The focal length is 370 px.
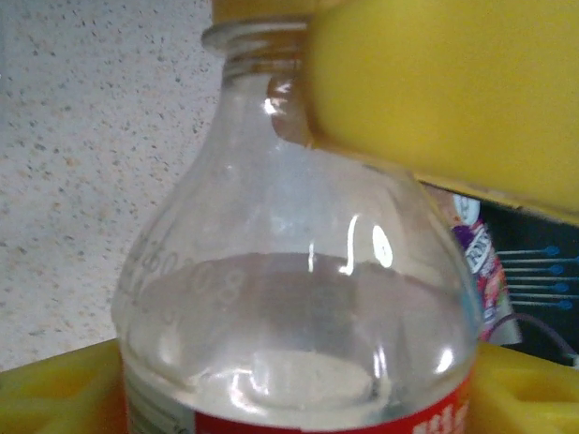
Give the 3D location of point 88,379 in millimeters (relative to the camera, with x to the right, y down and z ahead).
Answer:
(-39, 31, 69)

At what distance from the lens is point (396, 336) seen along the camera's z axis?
62mm

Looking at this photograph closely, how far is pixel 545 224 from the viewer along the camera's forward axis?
577 millimetres

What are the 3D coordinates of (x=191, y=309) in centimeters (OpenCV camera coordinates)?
(-1.7, 1.6, 6.3)

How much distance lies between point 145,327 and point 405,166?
51 millimetres

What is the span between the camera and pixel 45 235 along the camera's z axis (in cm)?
19.5

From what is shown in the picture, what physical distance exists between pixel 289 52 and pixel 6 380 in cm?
7.6

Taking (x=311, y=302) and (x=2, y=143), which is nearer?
(x=311, y=302)

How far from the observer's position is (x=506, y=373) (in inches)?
2.70

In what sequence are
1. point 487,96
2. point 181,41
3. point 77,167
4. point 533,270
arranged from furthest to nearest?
point 533,270 → point 181,41 → point 77,167 → point 487,96

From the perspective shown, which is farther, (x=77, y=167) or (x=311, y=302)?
(x=77, y=167)

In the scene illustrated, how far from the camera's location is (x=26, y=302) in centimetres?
18.6

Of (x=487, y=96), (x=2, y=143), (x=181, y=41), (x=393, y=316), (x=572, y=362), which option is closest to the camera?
(x=487, y=96)

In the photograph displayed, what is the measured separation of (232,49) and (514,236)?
0.679m

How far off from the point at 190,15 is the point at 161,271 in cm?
26.2

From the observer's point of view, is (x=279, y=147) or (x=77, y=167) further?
(x=77, y=167)

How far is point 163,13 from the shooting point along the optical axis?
0.256 metres

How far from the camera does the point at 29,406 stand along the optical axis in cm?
5.8

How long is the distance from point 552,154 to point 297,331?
0.043m

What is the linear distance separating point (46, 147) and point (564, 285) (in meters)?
0.734

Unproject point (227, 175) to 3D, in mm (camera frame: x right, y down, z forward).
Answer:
(-12, -8, 73)

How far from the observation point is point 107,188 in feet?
0.718

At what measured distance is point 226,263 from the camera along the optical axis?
67mm
